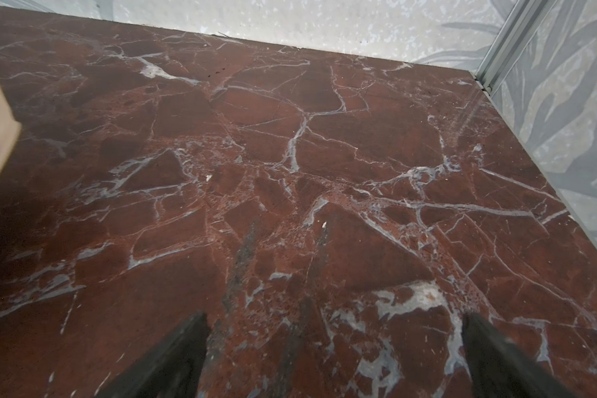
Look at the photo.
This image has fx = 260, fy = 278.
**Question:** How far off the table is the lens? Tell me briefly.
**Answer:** The lens's height over the table is 17.5 centimetres.

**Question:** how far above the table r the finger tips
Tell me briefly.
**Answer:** The fingertips are 7.2 centimetres off the table.

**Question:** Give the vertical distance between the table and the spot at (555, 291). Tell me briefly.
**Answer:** The spot at (555, 291) is 0.0 centimetres above the table.

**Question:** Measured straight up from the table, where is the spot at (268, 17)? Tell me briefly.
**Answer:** The spot at (268, 17) is 1.5 centimetres above the table.

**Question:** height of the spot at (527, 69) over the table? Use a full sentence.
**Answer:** Relative to the table, the height of the spot at (527, 69) is 2.4 centimetres.

